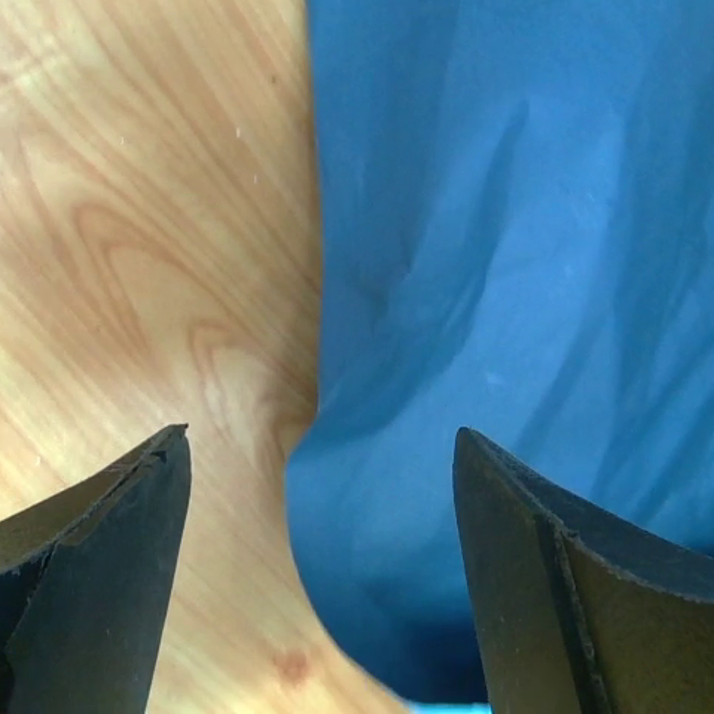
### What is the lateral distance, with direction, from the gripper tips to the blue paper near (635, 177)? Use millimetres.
102 to the right

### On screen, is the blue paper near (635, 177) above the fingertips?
yes

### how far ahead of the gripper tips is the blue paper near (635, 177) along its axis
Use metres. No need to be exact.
0.10

